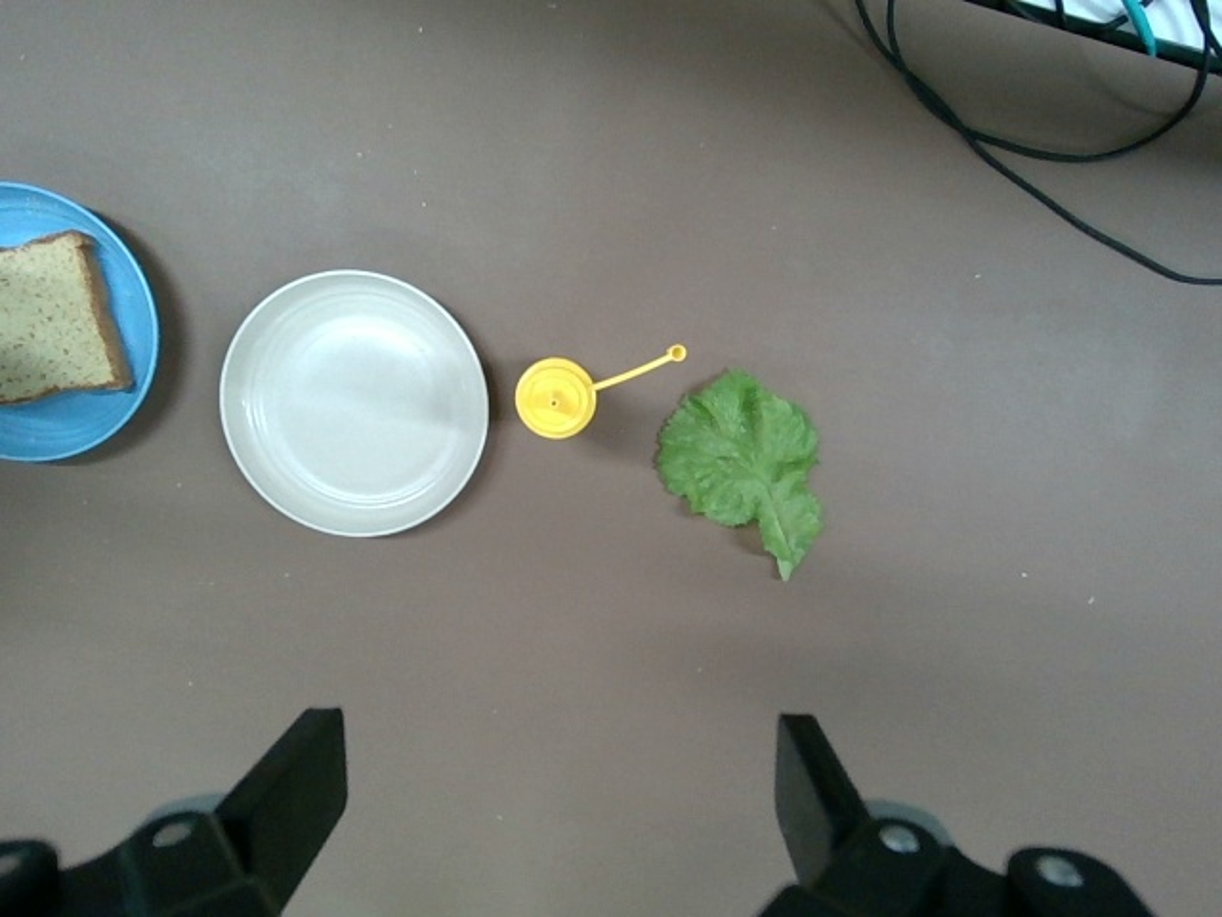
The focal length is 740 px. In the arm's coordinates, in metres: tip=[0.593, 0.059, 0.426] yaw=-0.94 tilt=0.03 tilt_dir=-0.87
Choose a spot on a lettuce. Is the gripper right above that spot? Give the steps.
Lettuce: at (741, 449)
Spot straight below the gripper: (578, 476)
Offset right in the image ≈ 0.127 m
Offset up in the image ≈ 0.020 m
Image right, in the arm's axes = (cos(yaw), sin(yaw)) = (cos(-0.94), sin(-0.94)) = (0.590, -0.808)
Image up, in the arm's axes = (-sin(yaw), cos(yaw)) = (0.808, 0.590)
Move = offset right × image right + offset up × image up = 0.127 × (0.590, -0.808) + 0.020 × (0.808, 0.590) = (0.091, -0.091) m
Target = tip + move = (0.593, 0.059) + (0.091, -0.091) = (0.684, -0.032) m
Length of the move = √(0.091² + (-0.091)²) = 0.129 m
Lined up (within 0.02 m)? 0.129 ≥ 0.02, so no
